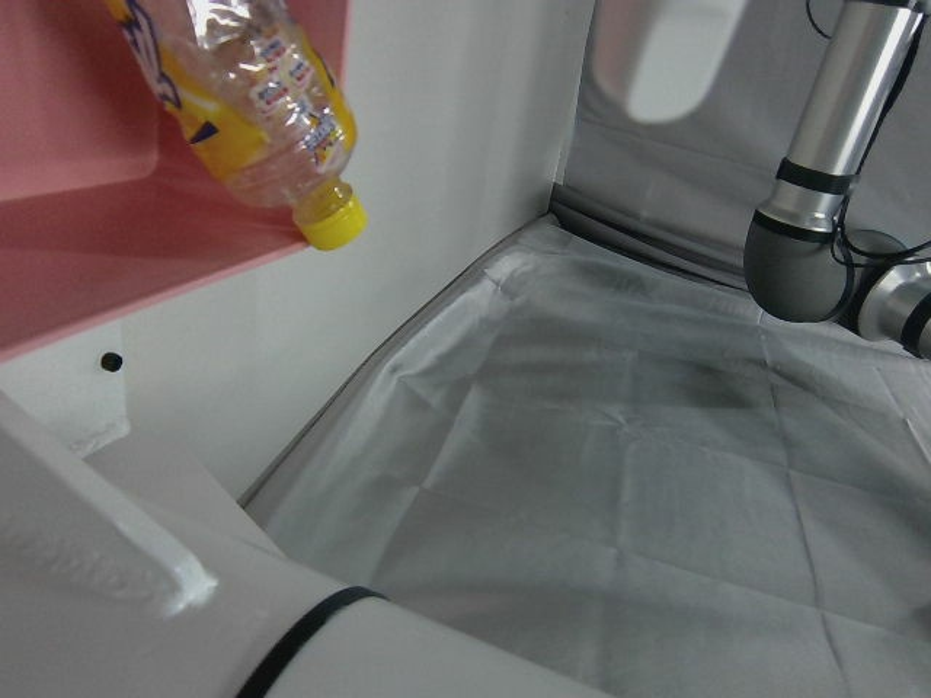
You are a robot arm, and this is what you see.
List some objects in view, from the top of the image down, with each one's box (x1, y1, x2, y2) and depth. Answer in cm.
clear plastic bottle: [106, 0, 367, 249], 26.1 cm
pink storage bin: [0, 0, 349, 361], 31.2 cm

